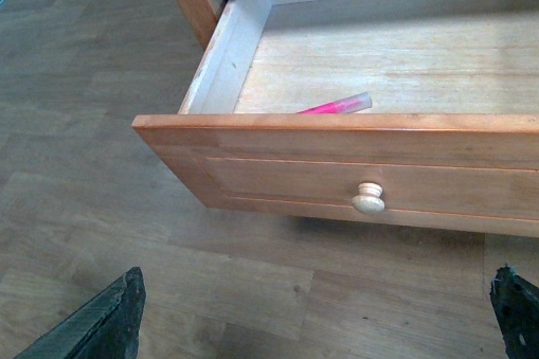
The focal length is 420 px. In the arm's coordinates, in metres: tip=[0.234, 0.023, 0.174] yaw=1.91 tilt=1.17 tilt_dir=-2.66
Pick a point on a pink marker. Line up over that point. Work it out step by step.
Pink marker: at (337, 105)
Where the gripper would land: below the picture
Gap right in the picture: about -0.013 m
Gap up in the picture: about 0.264 m
Picture right, in the arm's axes = (cos(yaw), sin(yaw)) = (cos(1.91), sin(1.91)) = (-0.333, 0.943)
Picture up, in the arm's axes = (-sin(yaw), cos(yaw)) = (-0.943, -0.333)
Move = gap right * picture right + gap up * picture up = -0.013 * (-0.333, 0.943) + 0.264 * (-0.943, -0.333) = (-0.245, -0.100) m
Goal = tip + move = (0.234, 0.023) + (-0.245, -0.100) = (-0.011, -0.077) m
Length of the move = sqrt((-0.245)^2 + (-0.100)^2) = 0.265 m
Lined up before moving (within 0.02 m)? 0.265 >= 0.02, so no
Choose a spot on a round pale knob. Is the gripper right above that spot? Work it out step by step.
Round pale knob: at (369, 200)
Where the gripper would land: below the picture
Gap right in the picture: about 0.006 m
Gap up in the picture: about 0.135 m
Picture right, in the arm's axes = (cos(yaw), sin(yaw)) = (cos(1.91), sin(1.91)) = (-0.333, 0.943)
Picture up, in the arm's axes = (-sin(yaw), cos(yaw)) = (-0.943, -0.333)
Move = gap right * picture right + gap up * picture up = 0.006 * (-0.333, 0.943) + 0.135 * (-0.943, -0.333) = (-0.129, -0.039) m
Goal = tip + move = (0.234, 0.023) + (-0.129, -0.039) = (0.105, -0.016) m
Length of the move = sqrt((-0.129)^2 + (-0.039)^2) = 0.135 m
Lined up (within 0.02 m)? 0.135 >= 0.02, so no
